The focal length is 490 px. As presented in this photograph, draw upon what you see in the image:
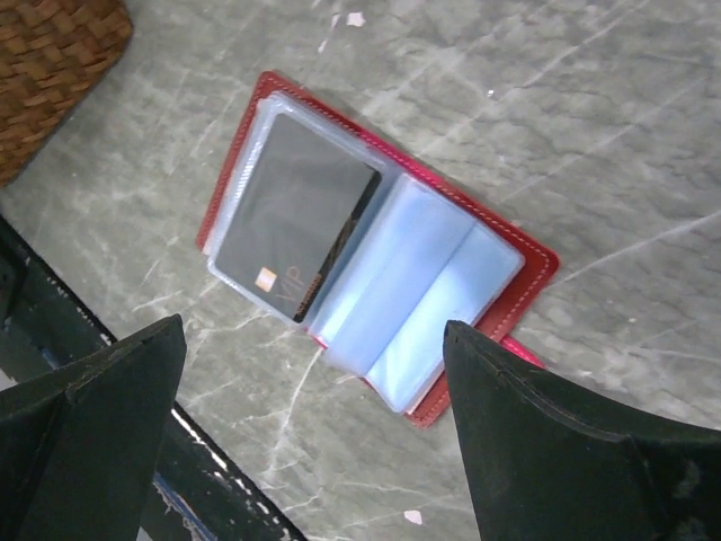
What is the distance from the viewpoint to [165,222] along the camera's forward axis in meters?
0.29

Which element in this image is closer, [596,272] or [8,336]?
[596,272]

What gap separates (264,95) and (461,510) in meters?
0.23

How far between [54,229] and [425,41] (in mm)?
287

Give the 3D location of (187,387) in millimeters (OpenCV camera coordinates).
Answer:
(-113, 76, 312)

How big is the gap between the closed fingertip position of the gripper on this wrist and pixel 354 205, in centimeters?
7.8

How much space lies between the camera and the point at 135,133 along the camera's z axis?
0.919 feet

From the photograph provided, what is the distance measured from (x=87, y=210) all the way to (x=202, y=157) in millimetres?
111

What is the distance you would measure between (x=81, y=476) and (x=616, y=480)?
8.7cm

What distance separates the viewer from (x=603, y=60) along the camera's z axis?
6.98 inches

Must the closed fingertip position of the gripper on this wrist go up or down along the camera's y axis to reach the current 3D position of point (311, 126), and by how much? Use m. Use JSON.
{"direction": "up", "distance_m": 0.079}

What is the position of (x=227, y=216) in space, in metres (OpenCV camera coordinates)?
(-0.065, -0.026, 0.234)

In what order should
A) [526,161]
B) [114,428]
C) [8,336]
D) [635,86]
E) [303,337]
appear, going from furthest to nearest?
[8,336] > [303,337] > [526,161] > [635,86] > [114,428]

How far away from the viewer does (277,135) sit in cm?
21.2

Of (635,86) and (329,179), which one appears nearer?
(635,86)

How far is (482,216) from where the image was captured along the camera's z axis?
0.20m

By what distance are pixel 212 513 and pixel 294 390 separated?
0.430 ft

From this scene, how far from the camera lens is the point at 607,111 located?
0.592ft

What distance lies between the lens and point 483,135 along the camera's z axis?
0.20m

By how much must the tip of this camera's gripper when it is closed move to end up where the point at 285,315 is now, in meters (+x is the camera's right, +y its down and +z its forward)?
(-0.022, 0.004, 0.091)

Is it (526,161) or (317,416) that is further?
(317,416)

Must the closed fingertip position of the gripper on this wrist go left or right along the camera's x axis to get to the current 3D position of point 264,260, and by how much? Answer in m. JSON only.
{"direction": "left", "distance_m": 0.031}

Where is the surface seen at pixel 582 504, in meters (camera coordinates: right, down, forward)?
(0.031, 0.032, 0.069)

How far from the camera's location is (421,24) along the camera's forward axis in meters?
0.20

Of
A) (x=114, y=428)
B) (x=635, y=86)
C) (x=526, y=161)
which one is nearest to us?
(x=114, y=428)

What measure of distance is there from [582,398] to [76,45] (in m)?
0.28

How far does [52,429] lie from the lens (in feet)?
0.25
